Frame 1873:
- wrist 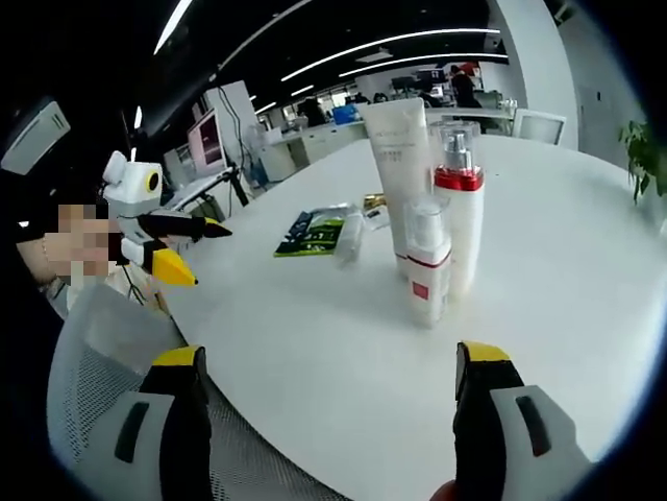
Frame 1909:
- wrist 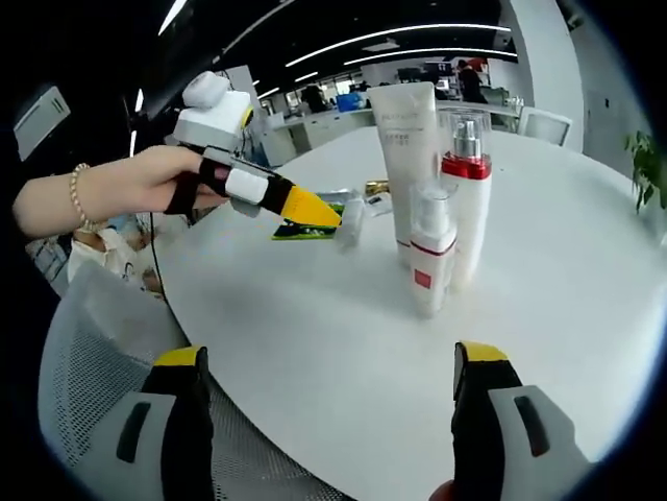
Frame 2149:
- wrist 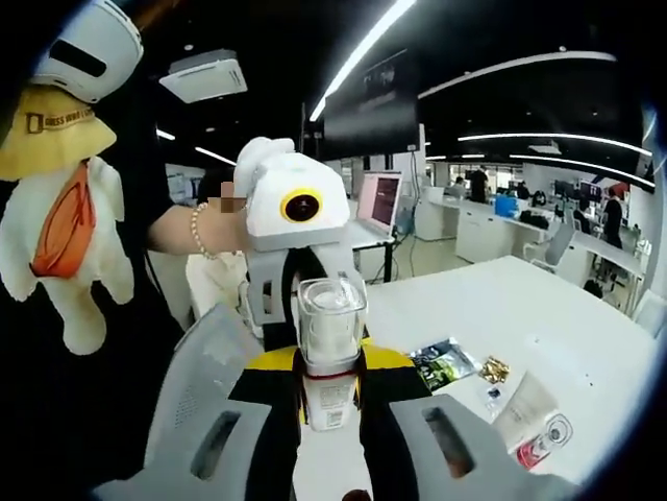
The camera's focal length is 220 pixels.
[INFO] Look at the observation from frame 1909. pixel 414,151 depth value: 155 mm
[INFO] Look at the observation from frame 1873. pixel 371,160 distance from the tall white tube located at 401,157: 590 mm
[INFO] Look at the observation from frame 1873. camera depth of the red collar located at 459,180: 135 mm
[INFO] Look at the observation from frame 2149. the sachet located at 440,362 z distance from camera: 371 mm
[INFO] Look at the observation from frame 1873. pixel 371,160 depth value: 700 mm
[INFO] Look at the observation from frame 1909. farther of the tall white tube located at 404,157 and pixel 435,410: the tall white tube located at 404,157
